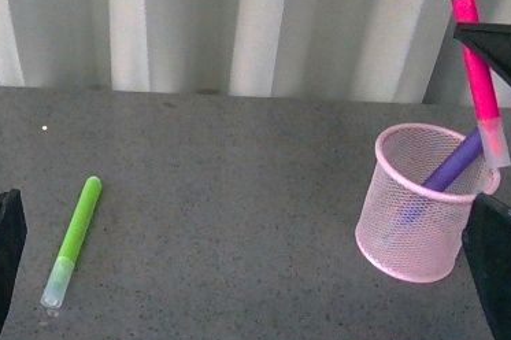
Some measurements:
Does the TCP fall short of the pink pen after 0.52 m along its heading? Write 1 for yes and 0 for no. 0
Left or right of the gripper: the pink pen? Easy: right.
